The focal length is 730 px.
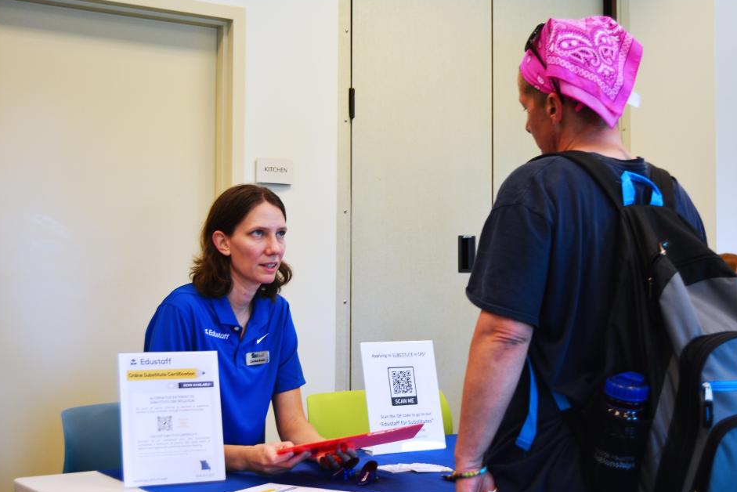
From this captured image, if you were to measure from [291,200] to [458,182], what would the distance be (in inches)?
37.2

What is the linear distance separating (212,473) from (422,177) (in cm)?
234

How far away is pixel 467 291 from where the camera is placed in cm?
134

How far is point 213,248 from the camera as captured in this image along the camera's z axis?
7.68 ft

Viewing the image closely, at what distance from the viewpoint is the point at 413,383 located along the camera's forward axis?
2.18 m

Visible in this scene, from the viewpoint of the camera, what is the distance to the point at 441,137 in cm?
385

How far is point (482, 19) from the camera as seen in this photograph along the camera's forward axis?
13.1 ft

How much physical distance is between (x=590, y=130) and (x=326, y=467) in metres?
1.07

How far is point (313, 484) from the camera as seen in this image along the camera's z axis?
69.5 inches

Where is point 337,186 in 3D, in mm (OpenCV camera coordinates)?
(-152, -292, 3576)

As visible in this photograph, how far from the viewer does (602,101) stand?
1.36 m

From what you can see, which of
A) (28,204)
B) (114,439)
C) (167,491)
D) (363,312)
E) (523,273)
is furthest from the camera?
(363,312)

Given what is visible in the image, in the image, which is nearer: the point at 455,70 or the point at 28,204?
the point at 28,204

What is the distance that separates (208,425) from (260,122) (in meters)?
1.93

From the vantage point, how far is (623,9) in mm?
4249

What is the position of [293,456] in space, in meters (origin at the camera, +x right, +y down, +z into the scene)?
(-0.18, 0.51, 1.79)

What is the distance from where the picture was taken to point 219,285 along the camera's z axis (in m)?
2.23

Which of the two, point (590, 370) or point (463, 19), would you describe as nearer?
point (590, 370)

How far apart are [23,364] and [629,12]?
367cm

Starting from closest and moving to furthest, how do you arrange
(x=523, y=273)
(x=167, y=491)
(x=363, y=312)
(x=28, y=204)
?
(x=523, y=273) < (x=167, y=491) < (x=28, y=204) < (x=363, y=312)

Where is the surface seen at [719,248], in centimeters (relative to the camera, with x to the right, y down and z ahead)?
(185, 1, 387)

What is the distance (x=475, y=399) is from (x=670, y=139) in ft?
10.7

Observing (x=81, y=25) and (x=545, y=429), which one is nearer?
(x=545, y=429)
